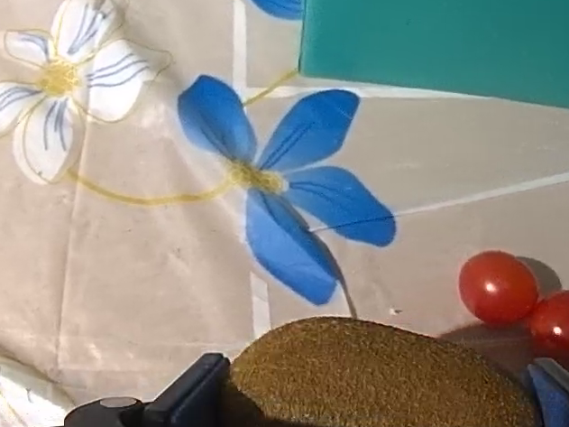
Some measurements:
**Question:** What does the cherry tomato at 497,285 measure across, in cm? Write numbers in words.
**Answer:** three centimetres

